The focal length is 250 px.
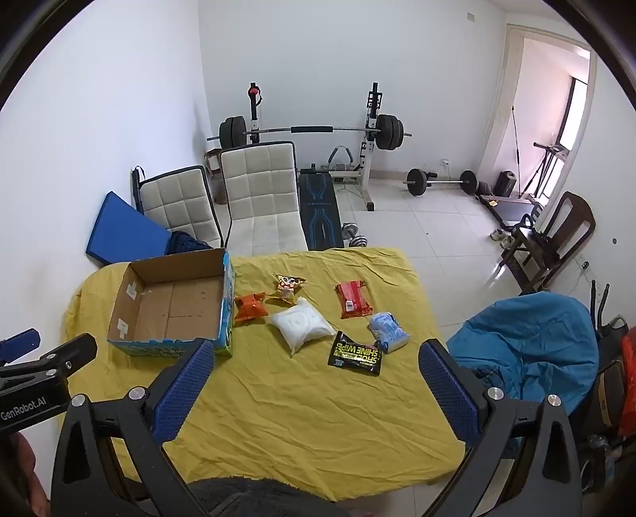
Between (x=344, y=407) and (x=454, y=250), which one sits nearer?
(x=344, y=407)

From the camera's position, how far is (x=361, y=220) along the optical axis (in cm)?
197.8

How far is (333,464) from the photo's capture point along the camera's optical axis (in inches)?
14.78

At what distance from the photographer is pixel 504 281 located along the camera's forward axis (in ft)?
5.163

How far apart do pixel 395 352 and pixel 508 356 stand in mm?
556

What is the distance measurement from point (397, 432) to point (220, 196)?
2.195 metres

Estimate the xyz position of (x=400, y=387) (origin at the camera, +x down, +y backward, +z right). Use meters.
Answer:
(0.263, -0.475, 0.188)

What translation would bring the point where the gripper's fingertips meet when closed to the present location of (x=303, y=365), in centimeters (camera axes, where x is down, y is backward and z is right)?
(18.0, -38.9, -2.9)

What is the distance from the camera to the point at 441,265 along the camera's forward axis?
1673mm

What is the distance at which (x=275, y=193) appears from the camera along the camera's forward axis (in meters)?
1.259

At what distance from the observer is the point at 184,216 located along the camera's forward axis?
1.092 meters

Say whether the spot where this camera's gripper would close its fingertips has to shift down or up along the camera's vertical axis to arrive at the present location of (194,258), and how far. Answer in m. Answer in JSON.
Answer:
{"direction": "up", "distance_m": 0.064}

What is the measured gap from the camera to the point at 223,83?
5.079ft

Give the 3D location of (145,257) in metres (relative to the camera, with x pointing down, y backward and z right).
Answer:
(-0.053, -0.897, -0.757)

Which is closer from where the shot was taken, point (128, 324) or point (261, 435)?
point (261, 435)

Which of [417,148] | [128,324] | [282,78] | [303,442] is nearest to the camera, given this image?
[303,442]

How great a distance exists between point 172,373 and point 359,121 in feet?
7.758

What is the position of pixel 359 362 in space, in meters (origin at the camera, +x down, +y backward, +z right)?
(0.206, -0.506, 0.096)

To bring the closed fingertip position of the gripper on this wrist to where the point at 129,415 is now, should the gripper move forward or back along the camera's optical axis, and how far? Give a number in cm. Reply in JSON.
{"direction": "back", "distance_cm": 7.5}

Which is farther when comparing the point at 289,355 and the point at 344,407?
the point at 289,355

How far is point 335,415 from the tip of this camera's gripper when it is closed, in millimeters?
416

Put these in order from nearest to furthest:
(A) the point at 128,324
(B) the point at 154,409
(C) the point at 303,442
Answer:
(B) the point at 154,409 → (C) the point at 303,442 → (A) the point at 128,324

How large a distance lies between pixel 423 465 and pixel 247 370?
450 millimetres

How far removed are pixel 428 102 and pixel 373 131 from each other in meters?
0.762

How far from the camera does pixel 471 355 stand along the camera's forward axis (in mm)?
733

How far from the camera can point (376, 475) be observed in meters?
0.353

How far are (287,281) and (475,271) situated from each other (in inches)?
66.18
